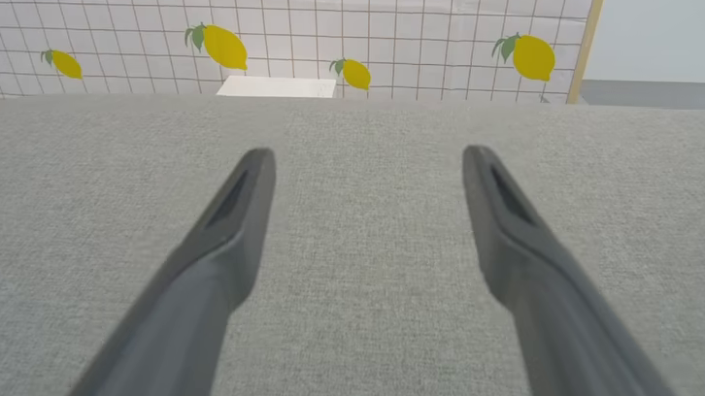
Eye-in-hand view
distance camera to the spot at pixel (380, 391) ... 8 inches
distance camera to the spot at pixel (402, 59) ... 35 inches
distance camera to the spot at pixel (291, 277) ... 10 inches
distance camera to the spot at pixel (11, 145) ... 14 inches
distance camera to the spot at pixel (225, 56) ... 36 inches
distance camera to the spot at pixel (146, 64) ... 37 inches
the spot at pixel (630, 252) depth ... 10 inches
